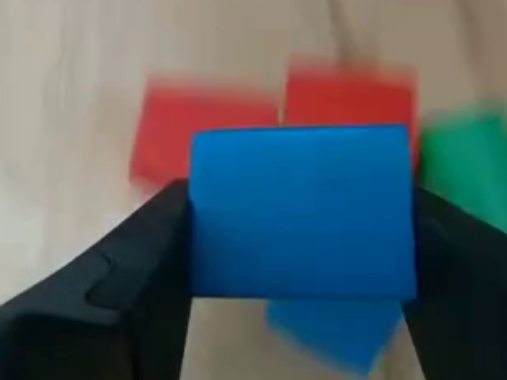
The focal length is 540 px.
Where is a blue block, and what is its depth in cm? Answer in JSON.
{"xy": [300, 190], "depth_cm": 9.0}
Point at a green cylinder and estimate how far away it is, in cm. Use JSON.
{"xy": [476, 173], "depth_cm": 14.0}
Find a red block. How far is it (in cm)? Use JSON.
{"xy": [188, 107], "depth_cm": 14.8}
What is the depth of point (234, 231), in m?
0.090
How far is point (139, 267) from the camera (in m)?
0.070
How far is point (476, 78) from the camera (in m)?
0.182
